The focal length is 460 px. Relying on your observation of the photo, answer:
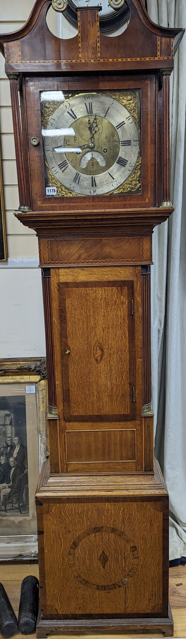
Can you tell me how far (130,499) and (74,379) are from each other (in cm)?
48

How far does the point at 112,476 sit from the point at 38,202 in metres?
1.05

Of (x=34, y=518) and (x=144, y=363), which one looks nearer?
(x=144, y=363)

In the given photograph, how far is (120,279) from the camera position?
164 centimetres

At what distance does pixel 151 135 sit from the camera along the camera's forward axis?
1530mm

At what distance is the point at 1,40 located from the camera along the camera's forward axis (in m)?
1.45

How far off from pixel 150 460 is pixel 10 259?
1095mm

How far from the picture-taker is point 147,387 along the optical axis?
1.72 meters

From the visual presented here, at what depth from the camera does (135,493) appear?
169 centimetres

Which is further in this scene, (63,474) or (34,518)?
(34,518)

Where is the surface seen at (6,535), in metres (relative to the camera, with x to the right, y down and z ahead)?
(-0.42, 1.06, 2.27)

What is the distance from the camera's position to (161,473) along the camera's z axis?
1.80 m

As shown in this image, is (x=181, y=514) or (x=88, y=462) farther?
(x=181, y=514)

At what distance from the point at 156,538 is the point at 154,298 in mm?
1017

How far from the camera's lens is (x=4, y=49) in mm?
1479

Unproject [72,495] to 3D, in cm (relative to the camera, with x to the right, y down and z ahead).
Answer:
(-7, 65, 170)

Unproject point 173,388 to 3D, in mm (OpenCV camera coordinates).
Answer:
(380, 325, 2180)

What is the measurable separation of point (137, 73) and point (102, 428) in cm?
123

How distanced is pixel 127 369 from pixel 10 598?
1185mm

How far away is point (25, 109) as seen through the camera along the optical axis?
4.98ft

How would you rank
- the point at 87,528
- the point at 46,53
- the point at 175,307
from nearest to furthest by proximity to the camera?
the point at 46,53
the point at 87,528
the point at 175,307

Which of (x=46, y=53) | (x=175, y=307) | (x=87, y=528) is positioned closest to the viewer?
(x=46, y=53)

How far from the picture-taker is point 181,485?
2324 millimetres
